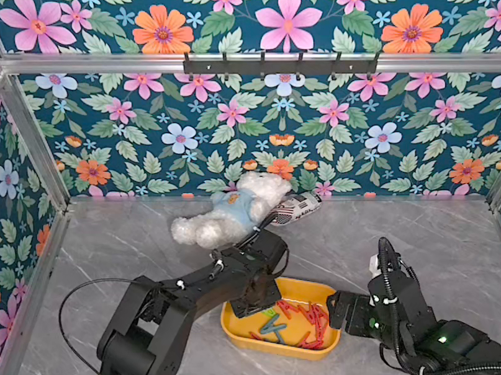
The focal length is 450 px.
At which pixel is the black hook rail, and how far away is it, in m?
(225, 67), 0.939 m
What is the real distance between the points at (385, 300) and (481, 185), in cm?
79.3
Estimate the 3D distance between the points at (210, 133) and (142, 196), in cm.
28.7
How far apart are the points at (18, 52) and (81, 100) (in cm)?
14.8
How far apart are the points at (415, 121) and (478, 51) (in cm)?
19.6
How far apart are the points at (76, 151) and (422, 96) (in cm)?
84.3
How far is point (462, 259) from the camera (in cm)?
110.1
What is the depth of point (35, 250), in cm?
115.3
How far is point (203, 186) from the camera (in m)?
1.24
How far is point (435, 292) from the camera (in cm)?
104.9
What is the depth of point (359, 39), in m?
0.93
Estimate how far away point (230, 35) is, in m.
0.92
